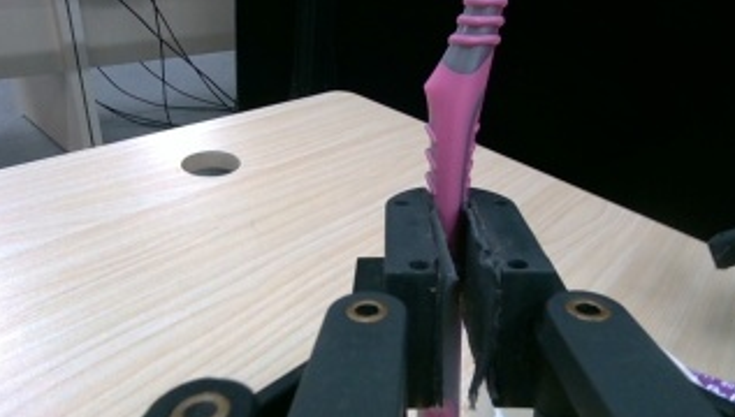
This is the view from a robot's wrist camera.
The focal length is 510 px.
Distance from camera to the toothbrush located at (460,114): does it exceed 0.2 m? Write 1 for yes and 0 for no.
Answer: 0
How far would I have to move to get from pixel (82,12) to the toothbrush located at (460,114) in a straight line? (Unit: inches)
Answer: About 64.8 in
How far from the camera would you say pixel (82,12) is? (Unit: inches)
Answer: About 56.3 in
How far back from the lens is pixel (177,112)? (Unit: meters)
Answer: About 1.905 m
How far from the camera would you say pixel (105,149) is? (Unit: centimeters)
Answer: About 46.5 cm
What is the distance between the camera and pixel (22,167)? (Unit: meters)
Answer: About 0.423 m
